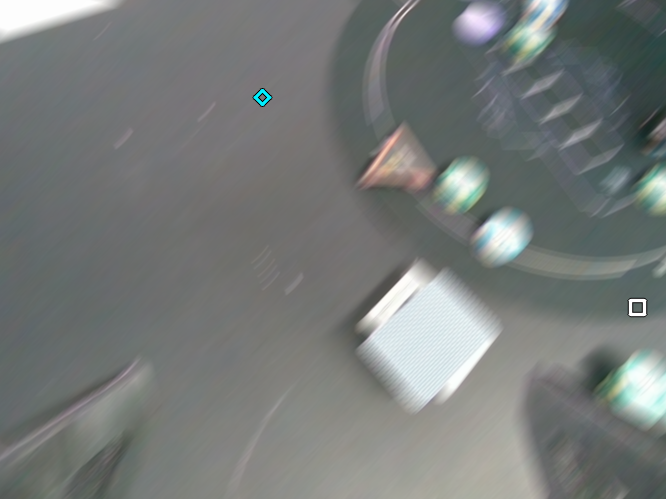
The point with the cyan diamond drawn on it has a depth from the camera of 16.6 inches.
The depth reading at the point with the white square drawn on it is 14.4 inches.
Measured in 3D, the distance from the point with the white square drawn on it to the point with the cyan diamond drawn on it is 16.2 inches.
